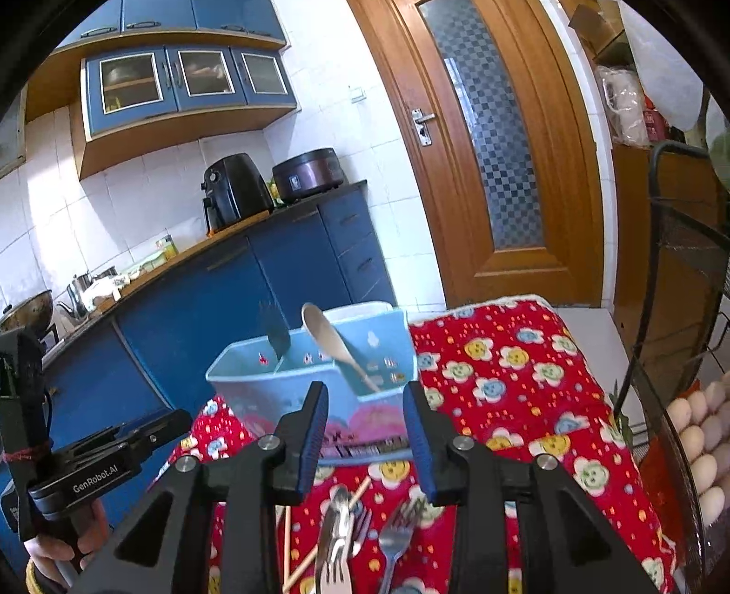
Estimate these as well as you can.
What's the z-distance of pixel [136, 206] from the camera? 0.850m
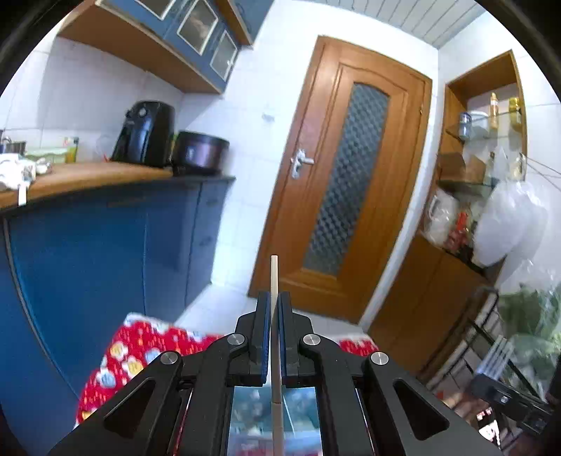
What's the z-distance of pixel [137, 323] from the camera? 0.341m
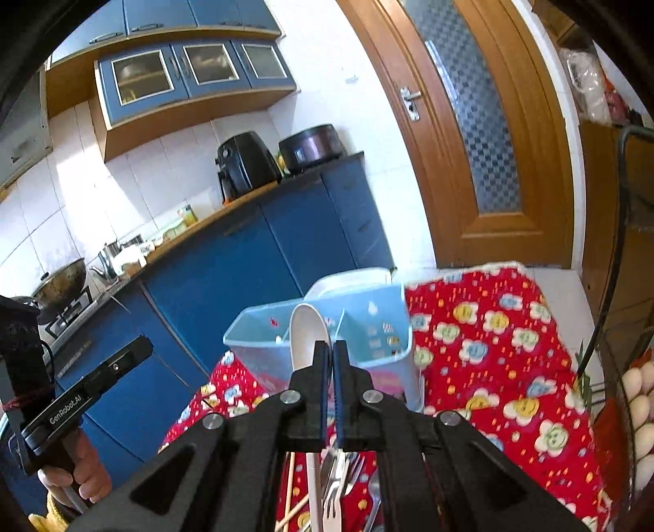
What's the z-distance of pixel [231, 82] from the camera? 0.835m
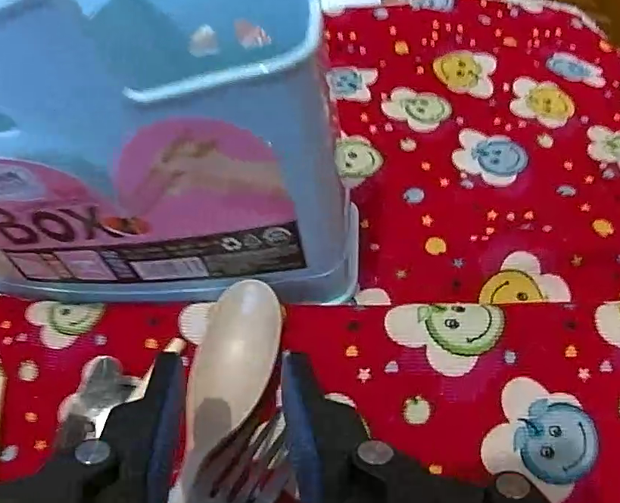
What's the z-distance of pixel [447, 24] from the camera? 0.277m
